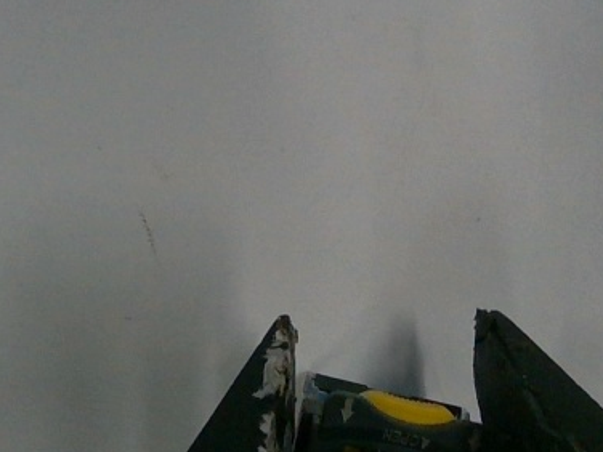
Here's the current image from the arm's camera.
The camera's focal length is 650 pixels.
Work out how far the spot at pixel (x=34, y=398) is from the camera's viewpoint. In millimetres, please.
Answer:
117mm
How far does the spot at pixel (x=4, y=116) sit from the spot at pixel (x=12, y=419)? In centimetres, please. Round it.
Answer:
6cm
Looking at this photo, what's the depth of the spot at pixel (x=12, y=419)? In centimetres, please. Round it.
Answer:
12cm
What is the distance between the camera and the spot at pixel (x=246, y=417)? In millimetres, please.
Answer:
76mm
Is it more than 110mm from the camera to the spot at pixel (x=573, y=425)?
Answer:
No
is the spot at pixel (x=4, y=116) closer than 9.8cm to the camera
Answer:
No
